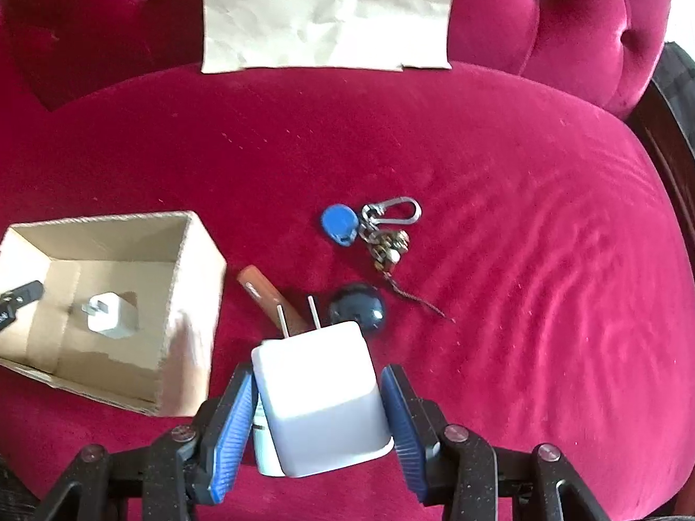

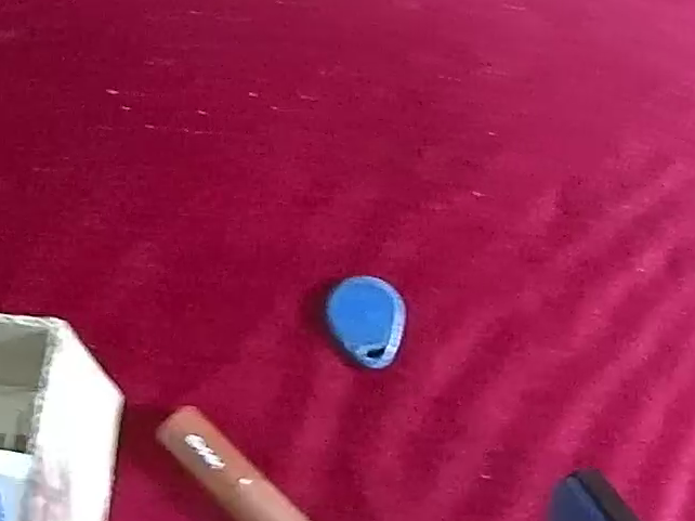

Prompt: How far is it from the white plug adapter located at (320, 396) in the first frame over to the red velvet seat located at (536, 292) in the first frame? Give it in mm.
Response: about 203 millimeters

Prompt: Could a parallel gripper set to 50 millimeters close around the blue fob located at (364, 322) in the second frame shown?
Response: yes

